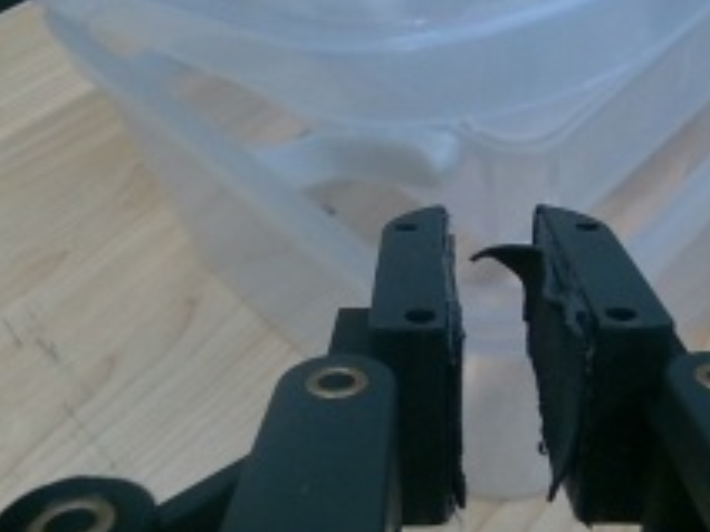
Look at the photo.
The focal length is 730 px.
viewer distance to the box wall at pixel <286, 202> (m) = 0.171
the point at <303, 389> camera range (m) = 0.077
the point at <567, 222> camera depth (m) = 0.110
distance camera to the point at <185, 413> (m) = 0.242
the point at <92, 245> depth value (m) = 0.298
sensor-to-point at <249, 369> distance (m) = 0.249
